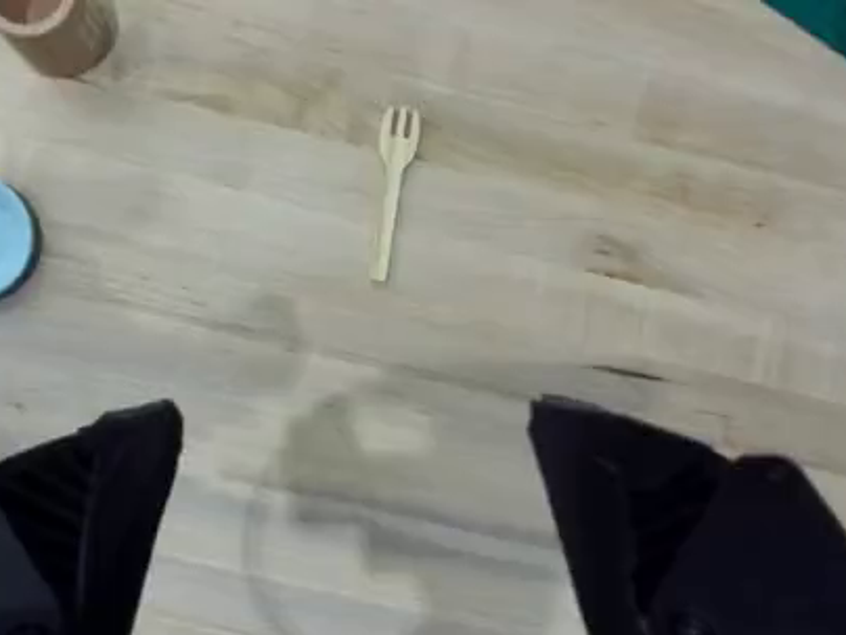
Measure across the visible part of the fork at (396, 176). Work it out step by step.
True size ≈ 9.7 cm
Endpoints: (393, 257), (400, 106)
Apparent size = √((400 − 393)² + (257 − 106)²) = 151 px
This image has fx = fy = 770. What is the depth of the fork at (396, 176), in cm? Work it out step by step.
Distance from the camera = focal length × true size ÷ apparent size = 770 × 9.7 ÷ 151 = 49.5 cm
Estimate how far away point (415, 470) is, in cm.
48.9
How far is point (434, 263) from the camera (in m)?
0.492
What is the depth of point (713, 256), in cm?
49.8
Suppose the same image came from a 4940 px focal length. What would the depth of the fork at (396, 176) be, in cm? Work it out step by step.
Distance from the camera = focal length × true size ÷ apparent size = 4940 × 9.7 ÷ 151 = 317.3 cm
